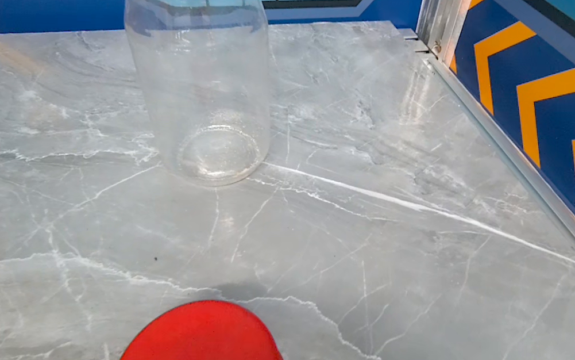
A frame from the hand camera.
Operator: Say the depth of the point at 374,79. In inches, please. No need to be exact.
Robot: 14 in
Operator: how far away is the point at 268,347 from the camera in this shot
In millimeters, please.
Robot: 163 mm
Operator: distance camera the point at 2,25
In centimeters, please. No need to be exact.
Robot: 41 cm
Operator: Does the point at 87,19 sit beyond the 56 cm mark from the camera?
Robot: no
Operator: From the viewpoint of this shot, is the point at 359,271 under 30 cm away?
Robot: yes
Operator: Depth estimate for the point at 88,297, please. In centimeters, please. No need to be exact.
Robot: 21 cm
